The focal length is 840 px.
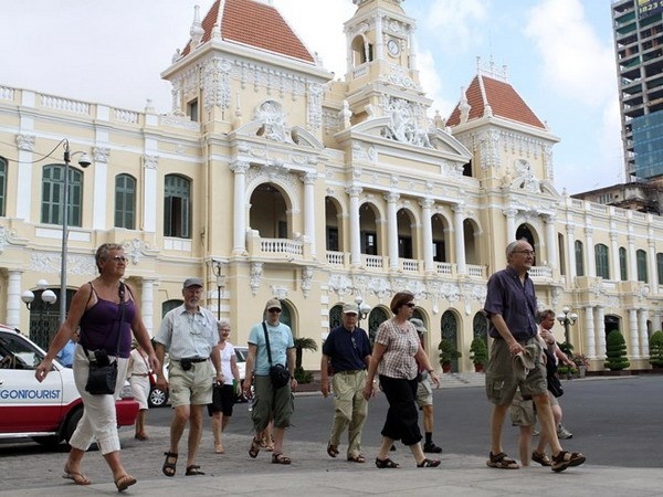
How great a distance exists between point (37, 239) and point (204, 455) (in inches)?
790

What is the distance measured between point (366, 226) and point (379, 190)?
293 cm

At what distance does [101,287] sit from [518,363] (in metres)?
3.77

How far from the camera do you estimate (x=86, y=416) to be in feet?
23.1

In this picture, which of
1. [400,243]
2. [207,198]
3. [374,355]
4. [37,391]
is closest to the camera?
[374,355]

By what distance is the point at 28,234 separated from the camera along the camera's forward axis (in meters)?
28.3

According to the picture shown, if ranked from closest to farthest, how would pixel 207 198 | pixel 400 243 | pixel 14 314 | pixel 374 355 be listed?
1. pixel 374 355
2. pixel 14 314
3. pixel 207 198
4. pixel 400 243

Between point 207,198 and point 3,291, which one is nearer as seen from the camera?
point 3,291

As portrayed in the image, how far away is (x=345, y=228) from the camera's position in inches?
1471

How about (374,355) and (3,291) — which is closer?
(374,355)

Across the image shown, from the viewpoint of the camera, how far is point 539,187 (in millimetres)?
45219

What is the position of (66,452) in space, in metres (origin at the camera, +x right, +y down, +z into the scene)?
(-3.60, 2.78, 11.41)

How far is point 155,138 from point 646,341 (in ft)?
110

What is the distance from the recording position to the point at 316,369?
110 ft

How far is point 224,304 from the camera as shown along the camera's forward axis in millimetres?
31922

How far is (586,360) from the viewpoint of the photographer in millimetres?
44125

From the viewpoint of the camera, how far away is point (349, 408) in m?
9.84

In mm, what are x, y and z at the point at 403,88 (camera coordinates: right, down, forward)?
(3495, -7710, 40469)

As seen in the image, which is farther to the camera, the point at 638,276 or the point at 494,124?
the point at 638,276

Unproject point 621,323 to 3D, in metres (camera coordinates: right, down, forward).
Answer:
(17.46, 4.49, 50.44)

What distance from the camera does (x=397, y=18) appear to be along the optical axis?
41938 mm

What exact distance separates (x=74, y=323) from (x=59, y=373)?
4.82m

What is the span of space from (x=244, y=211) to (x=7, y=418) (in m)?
22.4
